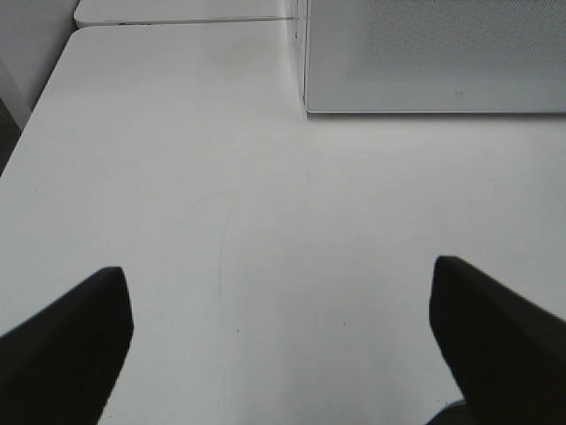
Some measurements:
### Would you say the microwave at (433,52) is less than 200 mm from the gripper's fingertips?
no

